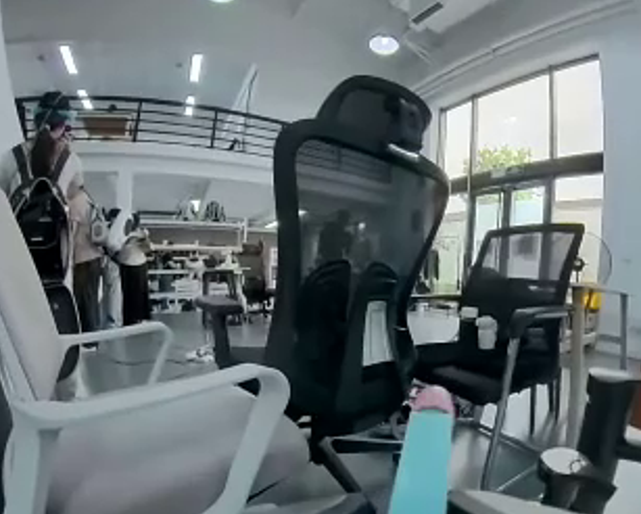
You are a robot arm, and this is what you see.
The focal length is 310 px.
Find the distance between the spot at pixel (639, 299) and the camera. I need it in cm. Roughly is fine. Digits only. 237
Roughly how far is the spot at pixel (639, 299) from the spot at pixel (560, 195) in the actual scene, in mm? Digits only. 1824
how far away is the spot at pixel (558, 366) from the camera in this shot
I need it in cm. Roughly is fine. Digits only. 81
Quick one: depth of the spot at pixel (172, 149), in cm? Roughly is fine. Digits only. 490
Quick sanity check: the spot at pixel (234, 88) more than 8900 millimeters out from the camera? Nope.
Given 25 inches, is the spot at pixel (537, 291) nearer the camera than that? Nope.
